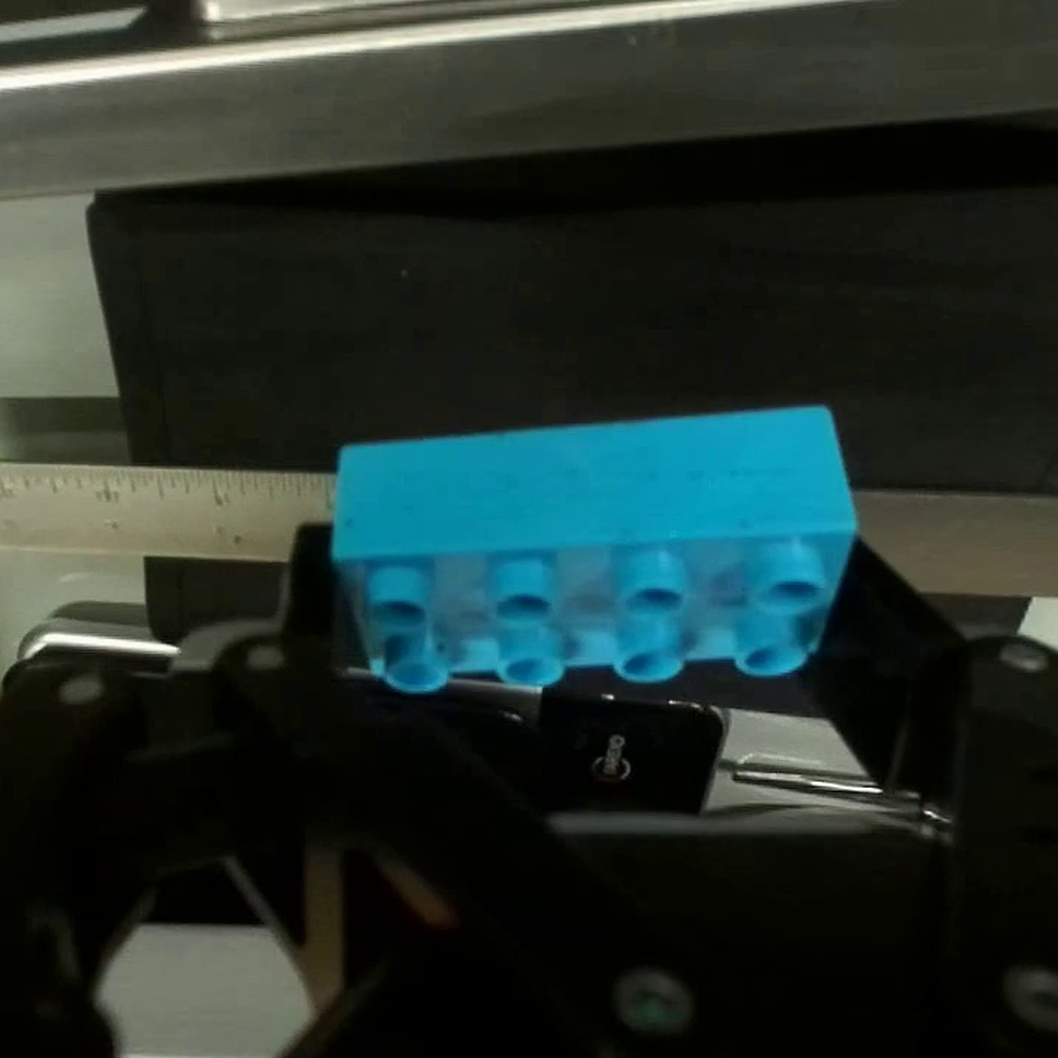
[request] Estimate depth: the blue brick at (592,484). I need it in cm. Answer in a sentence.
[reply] From the lens, the blue brick at (592,484) is about 14.3 centimeters away.
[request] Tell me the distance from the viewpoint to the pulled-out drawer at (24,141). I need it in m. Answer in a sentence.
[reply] The pulled-out drawer at (24,141) lies at roughly 0.179 meters from the camera.
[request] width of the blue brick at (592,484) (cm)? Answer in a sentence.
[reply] A grasp on the blue brick at (592,484) requires a jaw opening of about 3.5 centimeters.
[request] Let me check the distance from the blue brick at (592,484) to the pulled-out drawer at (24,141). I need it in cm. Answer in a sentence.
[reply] The distance from the blue brick at (592,484) to the pulled-out drawer at (24,141) is 11.1 centimeters.
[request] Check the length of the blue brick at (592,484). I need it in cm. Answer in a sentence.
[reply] The estimated length of the blue brick at (592,484) is 6.6 centimeters.
